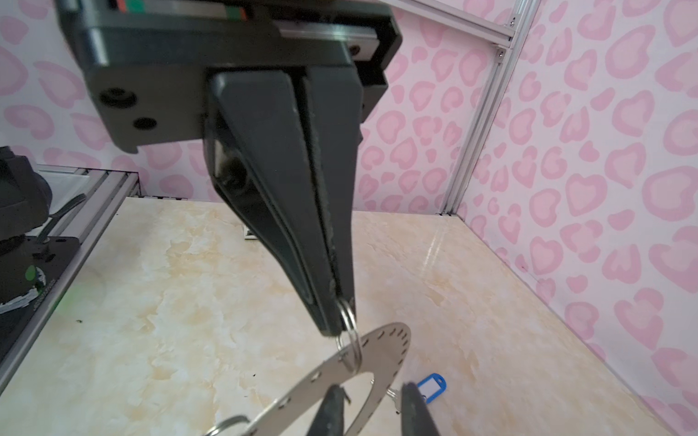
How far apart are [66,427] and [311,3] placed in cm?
35.5

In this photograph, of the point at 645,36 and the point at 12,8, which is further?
the point at 12,8

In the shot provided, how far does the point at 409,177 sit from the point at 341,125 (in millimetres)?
711

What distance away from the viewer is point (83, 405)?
283mm

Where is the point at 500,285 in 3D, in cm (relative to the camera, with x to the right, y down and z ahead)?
(28.7, 11.9, 55.8)

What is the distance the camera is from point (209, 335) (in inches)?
14.29

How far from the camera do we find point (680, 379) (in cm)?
37.9

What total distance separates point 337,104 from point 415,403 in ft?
0.28

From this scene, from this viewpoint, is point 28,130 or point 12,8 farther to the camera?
point 28,130

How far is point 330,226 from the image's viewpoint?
9.9cm

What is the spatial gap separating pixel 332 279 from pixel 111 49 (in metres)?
0.08

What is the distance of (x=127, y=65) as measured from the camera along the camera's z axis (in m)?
0.08

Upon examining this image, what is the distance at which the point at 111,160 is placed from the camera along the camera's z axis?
0.61 meters

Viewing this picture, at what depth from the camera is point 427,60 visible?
2.181 ft

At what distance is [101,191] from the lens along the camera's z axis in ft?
1.84

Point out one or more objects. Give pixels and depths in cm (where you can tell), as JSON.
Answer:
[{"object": "disc", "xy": [386, 344], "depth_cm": 12.6}, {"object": "small split ring", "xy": [347, 325]}, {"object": "blue tag", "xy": [432, 387], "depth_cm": 35.1}]

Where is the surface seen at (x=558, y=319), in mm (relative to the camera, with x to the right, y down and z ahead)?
(367, 167, 508)

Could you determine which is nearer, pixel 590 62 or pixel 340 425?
pixel 340 425
